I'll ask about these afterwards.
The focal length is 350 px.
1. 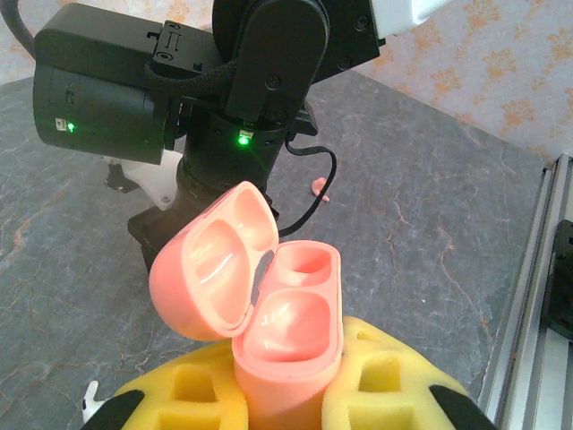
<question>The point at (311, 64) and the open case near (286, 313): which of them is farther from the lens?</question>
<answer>The point at (311, 64)</answer>
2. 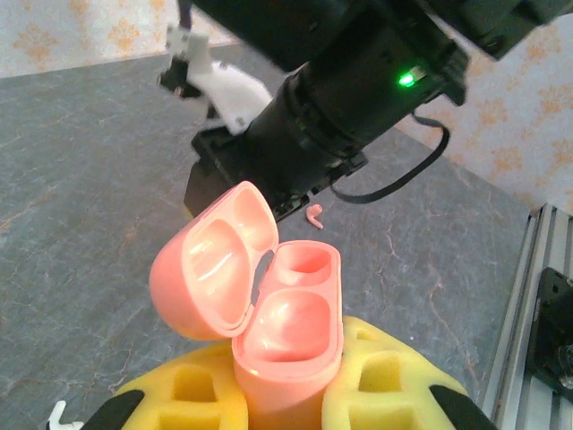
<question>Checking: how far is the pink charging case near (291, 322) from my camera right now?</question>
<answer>Approx. 0.077 m</answer>
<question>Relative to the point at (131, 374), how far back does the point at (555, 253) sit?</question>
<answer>Approx. 0.276 m</answer>
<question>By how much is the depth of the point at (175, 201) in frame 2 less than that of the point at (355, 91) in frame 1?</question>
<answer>0.254 m</answer>
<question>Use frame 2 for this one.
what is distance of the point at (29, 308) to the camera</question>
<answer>Approx. 0.283 m</answer>
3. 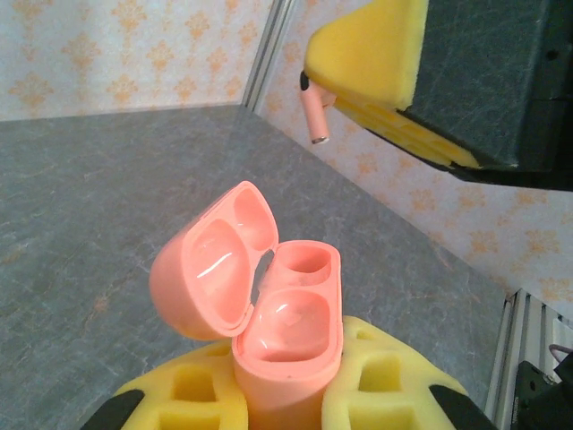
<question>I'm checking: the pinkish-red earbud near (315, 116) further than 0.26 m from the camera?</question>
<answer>No</answer>
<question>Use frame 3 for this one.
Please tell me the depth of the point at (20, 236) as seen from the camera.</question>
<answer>Approx. 0.362 m</answer>
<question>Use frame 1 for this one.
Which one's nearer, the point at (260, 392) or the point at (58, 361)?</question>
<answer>The point at (260, 392)</answer>
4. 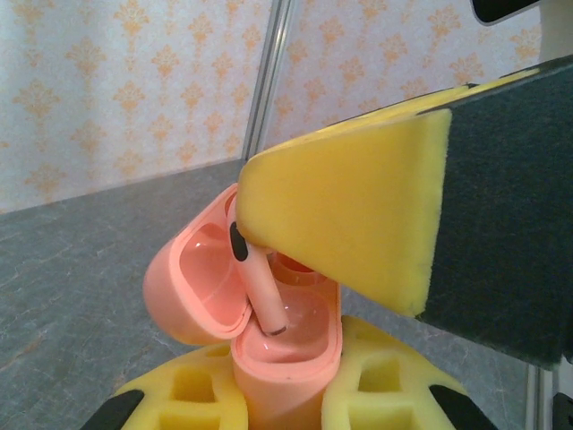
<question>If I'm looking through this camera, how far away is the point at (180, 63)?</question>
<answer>Approx. 0.657 m</answer>
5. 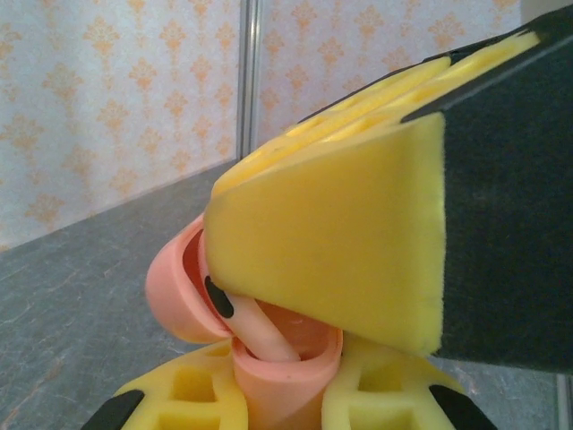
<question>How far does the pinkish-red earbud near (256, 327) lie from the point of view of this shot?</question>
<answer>Approx. 0.062 m</answer>
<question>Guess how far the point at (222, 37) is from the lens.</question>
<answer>Approx. 0.753 m</answer>
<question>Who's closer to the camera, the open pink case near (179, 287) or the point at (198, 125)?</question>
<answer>The open pink case near (179, 287)</answer>
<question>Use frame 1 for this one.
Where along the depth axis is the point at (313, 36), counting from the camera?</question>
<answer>Approx. 0.132 m</answer>
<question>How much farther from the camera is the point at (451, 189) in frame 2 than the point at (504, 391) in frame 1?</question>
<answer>0.284 m</answer>
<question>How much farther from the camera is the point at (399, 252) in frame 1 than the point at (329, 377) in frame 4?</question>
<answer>0.346 m</answer>
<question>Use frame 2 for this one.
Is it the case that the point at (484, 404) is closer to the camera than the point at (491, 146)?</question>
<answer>Yes</answer>
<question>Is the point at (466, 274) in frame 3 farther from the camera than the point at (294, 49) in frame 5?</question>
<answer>No</answer>
